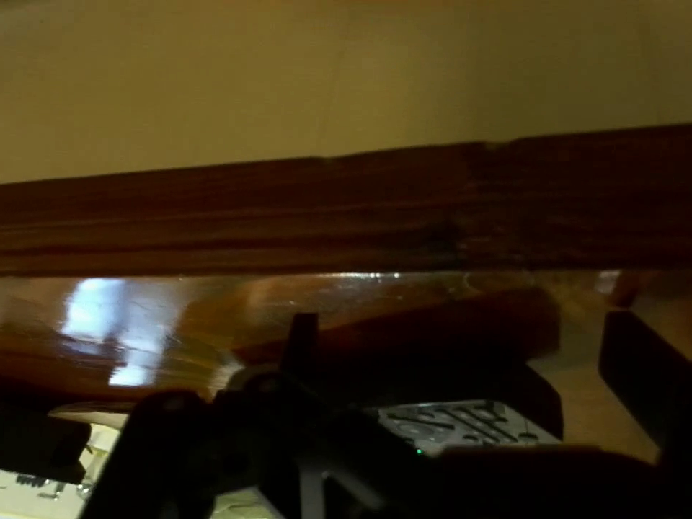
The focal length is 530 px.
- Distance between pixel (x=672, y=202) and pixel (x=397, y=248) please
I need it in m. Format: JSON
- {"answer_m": 0.075}
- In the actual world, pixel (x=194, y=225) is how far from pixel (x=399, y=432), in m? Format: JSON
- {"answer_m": 0.112}
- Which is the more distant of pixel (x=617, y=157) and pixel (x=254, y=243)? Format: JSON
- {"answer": "pixel (x=254, y=243)"}
